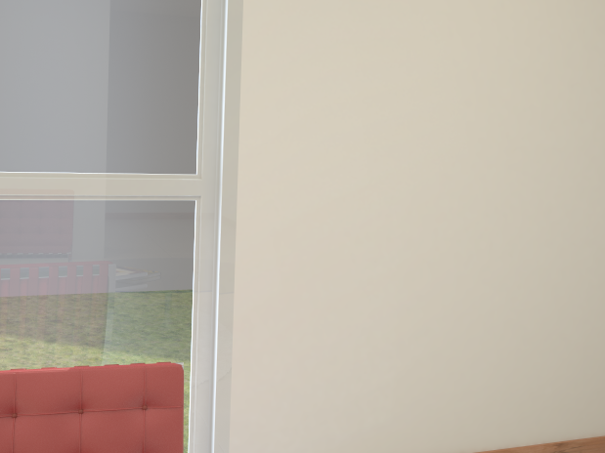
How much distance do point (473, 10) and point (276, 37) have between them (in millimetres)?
862

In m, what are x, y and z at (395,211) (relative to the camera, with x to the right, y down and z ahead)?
(0.38, -0.06, 3.50)

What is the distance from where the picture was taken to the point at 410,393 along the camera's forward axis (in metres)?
3.62

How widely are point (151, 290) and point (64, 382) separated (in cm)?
95

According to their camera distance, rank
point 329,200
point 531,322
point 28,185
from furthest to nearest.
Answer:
point 531,322 > point 329,200 > point 28,185

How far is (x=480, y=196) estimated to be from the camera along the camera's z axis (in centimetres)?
361

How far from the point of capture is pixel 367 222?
3465mm

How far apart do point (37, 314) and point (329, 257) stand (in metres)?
1.09

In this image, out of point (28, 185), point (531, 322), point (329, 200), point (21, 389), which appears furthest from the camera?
point (531, 322)

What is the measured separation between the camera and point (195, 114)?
3.26 metres

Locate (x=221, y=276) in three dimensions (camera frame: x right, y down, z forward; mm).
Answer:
(-301, 186, 3305)

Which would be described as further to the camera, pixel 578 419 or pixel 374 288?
pixel 578 419

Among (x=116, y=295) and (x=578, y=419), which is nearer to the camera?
(x=116, y=295)

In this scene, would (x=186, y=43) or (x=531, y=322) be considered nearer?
(x=186, y=43)

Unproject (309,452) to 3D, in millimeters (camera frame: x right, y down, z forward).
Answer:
(31, 892, 3507)

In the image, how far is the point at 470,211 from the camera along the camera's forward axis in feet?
11.8

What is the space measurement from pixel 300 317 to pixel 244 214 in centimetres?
47

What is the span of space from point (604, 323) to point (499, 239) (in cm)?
70

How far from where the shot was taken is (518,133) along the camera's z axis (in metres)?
3.63

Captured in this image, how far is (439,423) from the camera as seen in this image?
3678 mm

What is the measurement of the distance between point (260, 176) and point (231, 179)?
11cm

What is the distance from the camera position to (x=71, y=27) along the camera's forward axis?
122 inches

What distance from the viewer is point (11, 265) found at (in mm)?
3136
